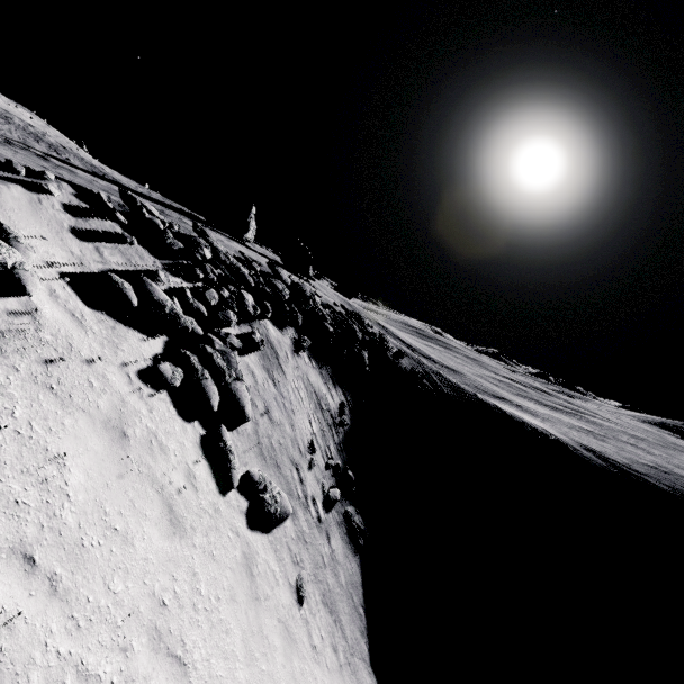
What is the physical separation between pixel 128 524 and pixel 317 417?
12293mm

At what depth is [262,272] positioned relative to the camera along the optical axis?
23757mm

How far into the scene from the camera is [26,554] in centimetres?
497

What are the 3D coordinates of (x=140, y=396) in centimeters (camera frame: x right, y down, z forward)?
(-493, 133, 864)

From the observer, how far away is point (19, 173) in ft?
30.6

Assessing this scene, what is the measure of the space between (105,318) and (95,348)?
1.26 metres

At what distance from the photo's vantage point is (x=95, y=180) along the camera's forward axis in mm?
27601

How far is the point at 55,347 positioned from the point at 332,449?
45.3ft

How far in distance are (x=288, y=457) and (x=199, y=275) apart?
825cm

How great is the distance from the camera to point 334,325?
2723 cm

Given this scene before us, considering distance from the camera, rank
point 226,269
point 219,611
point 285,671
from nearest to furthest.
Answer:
point 219,611 < point 285,671 < point 226,269

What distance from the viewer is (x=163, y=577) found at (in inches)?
274

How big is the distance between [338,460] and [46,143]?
47838mm

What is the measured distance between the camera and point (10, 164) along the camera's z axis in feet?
30.5

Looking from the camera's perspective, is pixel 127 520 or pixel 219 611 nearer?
pixel 127 520

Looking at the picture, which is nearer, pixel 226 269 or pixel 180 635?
pixel 180 635

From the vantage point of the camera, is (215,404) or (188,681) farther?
(215,404)

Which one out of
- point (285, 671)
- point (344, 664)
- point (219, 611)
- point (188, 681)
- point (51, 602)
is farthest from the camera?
point (344, 664)

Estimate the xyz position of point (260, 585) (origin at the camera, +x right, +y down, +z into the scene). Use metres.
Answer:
(-2.25, 6.68, 9.70)

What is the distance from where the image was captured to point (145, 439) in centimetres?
817

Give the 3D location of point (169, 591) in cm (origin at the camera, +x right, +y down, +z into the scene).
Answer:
(-342, 493, 695)

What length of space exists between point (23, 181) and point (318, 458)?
566 inches

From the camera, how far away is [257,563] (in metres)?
10.00
